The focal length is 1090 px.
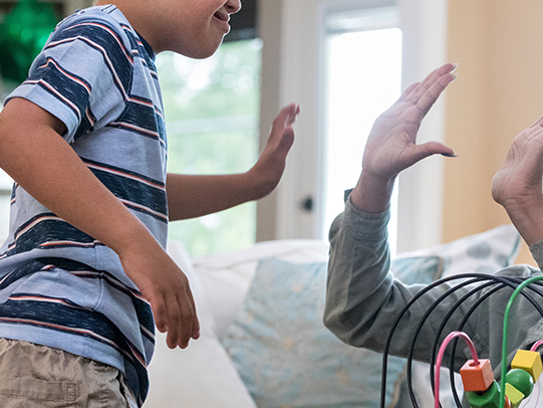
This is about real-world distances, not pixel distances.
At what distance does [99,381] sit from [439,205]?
9.87 ft

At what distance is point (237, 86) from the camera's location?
612cm

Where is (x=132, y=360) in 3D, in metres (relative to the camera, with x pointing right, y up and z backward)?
(-0.16, -0.18, -1.27)

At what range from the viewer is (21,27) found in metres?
4.65

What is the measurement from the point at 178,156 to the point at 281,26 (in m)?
1.42

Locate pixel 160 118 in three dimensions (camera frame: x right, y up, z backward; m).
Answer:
(-0.13, 0.10, -1.32)

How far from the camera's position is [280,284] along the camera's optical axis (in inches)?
110

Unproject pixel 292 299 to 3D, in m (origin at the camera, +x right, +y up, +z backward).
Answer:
(0.05, -0.24, -2.73)

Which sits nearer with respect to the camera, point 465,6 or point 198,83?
point 465,6

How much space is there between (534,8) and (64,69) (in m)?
3.37

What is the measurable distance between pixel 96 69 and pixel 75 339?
287mm

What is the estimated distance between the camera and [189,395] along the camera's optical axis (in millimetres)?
2559

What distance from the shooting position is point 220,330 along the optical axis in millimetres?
2836

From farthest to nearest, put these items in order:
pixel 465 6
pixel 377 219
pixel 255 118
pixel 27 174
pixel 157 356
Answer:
pixel 255 118 > pixel 465 6 > pixel 157 356 > pixel 377 219 > pixel 27 174

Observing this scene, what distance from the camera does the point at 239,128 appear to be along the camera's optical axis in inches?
239

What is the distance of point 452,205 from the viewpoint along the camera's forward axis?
4188 millimetres

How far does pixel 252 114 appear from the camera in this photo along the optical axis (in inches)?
237

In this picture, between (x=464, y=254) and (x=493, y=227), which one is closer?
(x=464, y=254)

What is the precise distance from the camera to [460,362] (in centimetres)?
209

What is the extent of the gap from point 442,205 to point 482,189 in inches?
12.1

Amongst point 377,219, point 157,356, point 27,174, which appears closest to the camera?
point 27,174

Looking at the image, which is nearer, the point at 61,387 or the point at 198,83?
the point at 61,387

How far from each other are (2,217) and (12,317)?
222 inches
